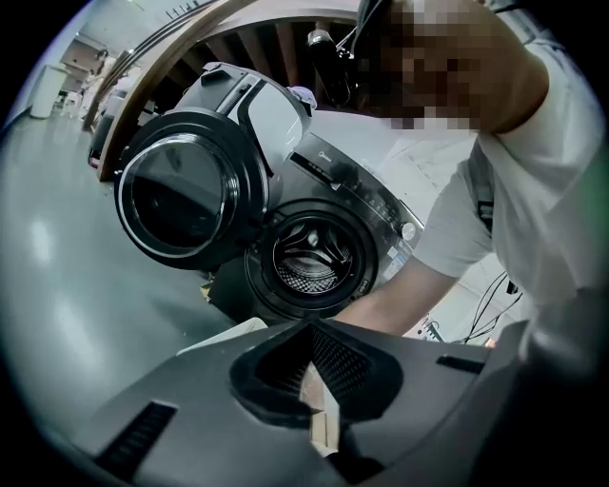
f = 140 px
depth at the surface at (419, 141): 142.6 cm
farther from lens, the surface at (370, 280) or the surface at (402, 160): The surface at (402, 160)
depth to the surface at (354, 242): 49.5 cm
Euclidean the surface at (402, 160)–the surface at (354, 242): 284.1 cm
